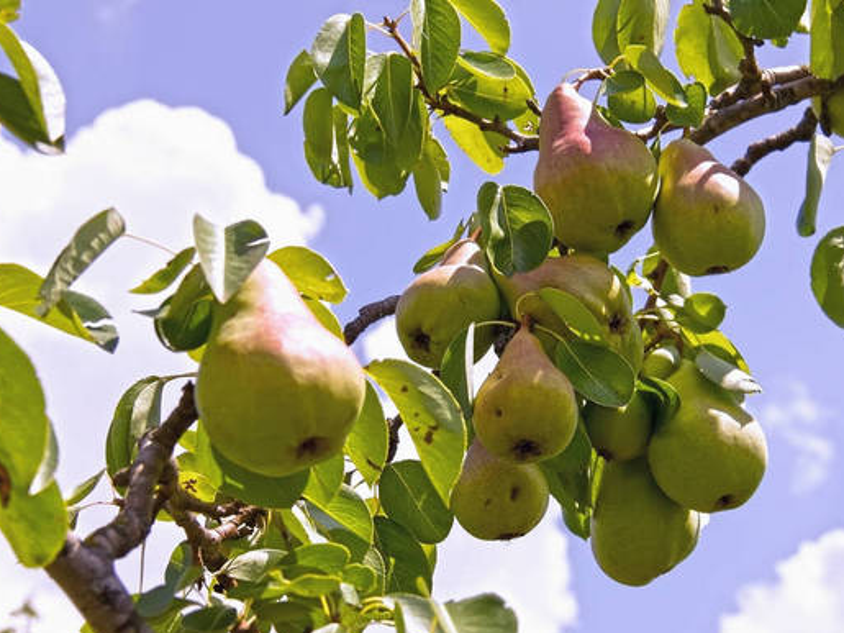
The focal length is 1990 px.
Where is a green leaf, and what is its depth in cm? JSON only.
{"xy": [426, 418], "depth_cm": 89.1}
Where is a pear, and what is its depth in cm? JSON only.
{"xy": [276, 379], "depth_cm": 77.1}
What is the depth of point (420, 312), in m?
0.96
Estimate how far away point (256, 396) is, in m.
0.77
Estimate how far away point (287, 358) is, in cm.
77.4
